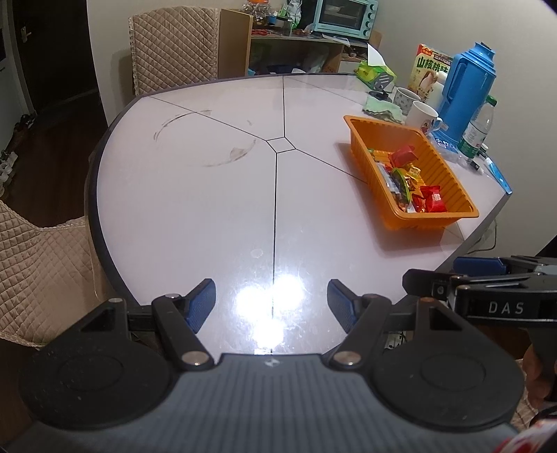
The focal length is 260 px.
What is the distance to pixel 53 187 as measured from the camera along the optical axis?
1.260m

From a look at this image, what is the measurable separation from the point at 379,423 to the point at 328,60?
168.0 centimetres

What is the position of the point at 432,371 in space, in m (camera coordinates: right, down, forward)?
(0.039, 0.037, 0.046)

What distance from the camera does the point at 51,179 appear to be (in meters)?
1.300

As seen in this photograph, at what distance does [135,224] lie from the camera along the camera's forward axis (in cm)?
35.4

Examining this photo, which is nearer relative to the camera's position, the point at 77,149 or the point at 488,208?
the point at 488,208

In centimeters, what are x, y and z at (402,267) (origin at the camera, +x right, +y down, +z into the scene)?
(20.4, 7.4, 36.4)

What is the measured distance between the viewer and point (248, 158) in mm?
474

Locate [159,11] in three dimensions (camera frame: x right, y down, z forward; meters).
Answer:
(-0.519, -0.964, 0.822)

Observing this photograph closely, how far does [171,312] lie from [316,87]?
82.0 cm

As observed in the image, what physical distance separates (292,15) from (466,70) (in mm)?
1110

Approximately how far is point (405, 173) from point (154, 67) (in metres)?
1.182

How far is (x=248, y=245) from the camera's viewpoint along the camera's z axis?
35.8 cm

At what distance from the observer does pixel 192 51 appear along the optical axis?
1042mm

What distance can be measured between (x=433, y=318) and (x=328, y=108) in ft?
2.232

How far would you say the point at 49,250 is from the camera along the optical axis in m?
0.621

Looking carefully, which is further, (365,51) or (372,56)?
(365,51)

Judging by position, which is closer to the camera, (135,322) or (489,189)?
(135,322)

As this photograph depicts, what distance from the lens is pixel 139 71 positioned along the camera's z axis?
981mm

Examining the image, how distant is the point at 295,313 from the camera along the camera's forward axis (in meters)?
0.305

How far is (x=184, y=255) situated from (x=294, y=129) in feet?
1.242

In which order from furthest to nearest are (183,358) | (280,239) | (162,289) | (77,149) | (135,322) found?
(77,149)
(280,239)
(162,289)
(135,322)
(183,358)

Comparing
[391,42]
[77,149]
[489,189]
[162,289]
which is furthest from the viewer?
[77,149]
